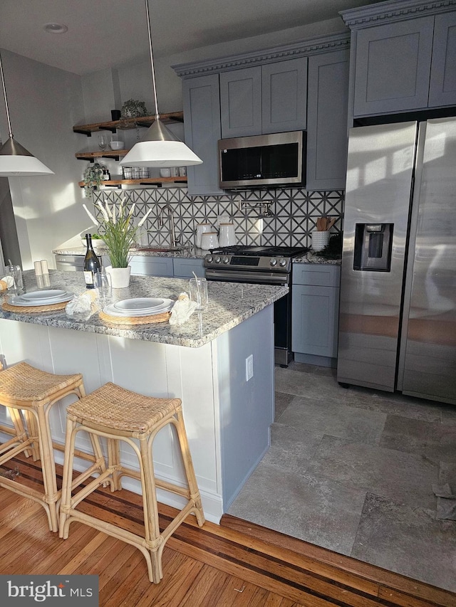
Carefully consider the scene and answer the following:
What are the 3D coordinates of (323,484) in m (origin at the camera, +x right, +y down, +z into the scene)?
(0.49, 0.92, 2.11)

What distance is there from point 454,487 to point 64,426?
6.71 ft

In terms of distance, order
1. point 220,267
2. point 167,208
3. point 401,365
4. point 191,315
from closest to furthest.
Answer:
point 191,315
point 401,365
point 220,267
point 167,208

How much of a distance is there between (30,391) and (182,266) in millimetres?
2310

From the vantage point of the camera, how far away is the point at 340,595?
1510 mm

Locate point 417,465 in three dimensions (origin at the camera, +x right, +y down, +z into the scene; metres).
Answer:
(1.02, 0.88, 2.24)

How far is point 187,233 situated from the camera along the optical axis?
463cm

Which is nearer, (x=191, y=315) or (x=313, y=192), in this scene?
(x=191, y=315)

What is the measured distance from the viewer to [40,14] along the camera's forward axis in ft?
10.9

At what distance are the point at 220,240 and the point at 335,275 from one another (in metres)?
1.35

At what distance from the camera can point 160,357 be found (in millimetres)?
1827

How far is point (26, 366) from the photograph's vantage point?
2.13m

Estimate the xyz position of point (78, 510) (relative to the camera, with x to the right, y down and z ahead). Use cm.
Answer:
(-70, 97, 195)

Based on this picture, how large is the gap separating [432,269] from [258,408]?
1.48 meters

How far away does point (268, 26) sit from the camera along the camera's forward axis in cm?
363

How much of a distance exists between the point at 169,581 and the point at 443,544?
113 cm

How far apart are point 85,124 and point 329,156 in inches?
118

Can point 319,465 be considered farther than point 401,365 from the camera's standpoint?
No

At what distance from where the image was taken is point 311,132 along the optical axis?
3.44m

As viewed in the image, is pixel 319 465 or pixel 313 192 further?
pixel 313 192

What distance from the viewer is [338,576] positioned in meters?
1.59

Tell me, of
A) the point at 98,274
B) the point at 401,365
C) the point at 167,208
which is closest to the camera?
the point at 98,274

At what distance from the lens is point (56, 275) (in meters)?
2.91
